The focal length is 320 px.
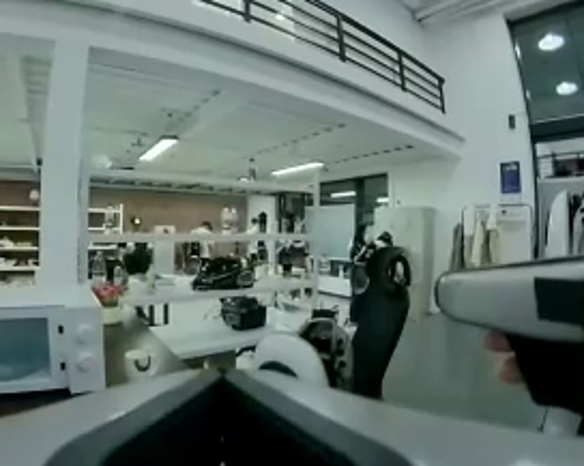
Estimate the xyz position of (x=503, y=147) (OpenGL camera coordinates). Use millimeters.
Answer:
(3165, 1220, -4519)

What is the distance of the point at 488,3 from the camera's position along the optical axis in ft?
13.857

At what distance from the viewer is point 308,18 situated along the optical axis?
3.030 meters

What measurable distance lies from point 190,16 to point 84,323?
2.035 meters

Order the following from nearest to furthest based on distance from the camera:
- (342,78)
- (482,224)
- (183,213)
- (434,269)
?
(342,78) → (482,224) → (434,269) → (183,213)

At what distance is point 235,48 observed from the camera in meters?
2.155

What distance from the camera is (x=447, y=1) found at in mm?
4418

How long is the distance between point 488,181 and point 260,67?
398.5 centimetres

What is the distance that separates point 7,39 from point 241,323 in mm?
2566

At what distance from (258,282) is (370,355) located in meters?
1.598

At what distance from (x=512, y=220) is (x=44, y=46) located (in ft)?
18.073

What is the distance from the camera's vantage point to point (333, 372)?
125.3cm

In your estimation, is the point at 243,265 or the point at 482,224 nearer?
the point at 243,265

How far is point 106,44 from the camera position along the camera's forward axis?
61.23 inches

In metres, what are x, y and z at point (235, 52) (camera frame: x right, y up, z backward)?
(-0.374, 1.322, -2.157)

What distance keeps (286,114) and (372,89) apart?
103.0 centimetres

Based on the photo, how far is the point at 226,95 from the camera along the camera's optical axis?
2853 mm

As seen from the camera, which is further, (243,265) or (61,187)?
(243,265)

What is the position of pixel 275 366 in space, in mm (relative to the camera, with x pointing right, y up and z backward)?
(-44, -447, -1057)

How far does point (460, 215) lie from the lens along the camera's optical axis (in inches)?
195.93

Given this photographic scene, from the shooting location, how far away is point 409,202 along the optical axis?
18.512ft

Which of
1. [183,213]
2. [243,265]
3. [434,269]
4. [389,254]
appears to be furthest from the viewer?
[183,213]

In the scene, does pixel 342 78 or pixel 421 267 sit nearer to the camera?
pixel 342 78
